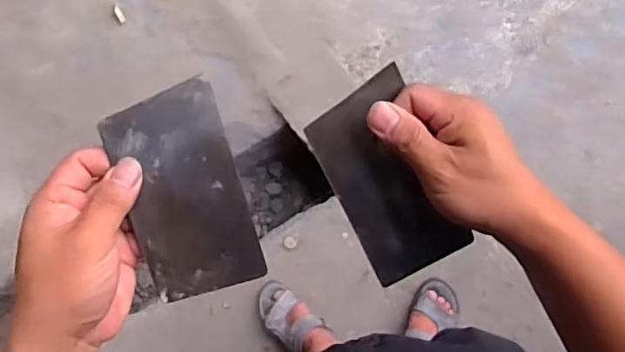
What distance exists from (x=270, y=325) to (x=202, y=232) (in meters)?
1.007

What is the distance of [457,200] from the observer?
34.7cm

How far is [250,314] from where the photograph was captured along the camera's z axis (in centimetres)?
140.3

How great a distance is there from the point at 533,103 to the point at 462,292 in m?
0.547

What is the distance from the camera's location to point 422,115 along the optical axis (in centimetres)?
35.9

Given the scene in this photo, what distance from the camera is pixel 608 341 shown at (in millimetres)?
353

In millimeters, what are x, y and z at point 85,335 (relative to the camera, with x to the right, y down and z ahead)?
(-134, 95, 344)

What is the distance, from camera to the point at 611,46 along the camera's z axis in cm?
158.5

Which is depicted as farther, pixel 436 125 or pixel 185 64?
pixel 185 64

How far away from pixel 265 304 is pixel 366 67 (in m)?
0.627

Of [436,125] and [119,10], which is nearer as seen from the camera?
[436,125]

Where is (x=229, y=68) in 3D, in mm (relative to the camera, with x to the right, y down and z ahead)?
(-208, -269, 1453)

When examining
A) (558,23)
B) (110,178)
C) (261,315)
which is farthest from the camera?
(558,23)

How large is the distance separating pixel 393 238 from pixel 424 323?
0.982 metres

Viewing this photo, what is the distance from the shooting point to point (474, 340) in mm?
660

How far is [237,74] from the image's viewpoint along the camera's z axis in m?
1.461

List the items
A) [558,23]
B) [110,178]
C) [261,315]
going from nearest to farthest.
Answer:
[110,178] < [261,315] < [558,23]

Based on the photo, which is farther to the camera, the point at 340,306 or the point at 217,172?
the point at 340,306

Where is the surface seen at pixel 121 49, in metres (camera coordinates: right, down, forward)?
(-0.518, -0.344, 1.576)

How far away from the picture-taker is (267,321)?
1342 mm

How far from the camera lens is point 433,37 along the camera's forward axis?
4.828 feet

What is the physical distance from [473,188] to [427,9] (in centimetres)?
123.6

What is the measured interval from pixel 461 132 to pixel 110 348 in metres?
1.352
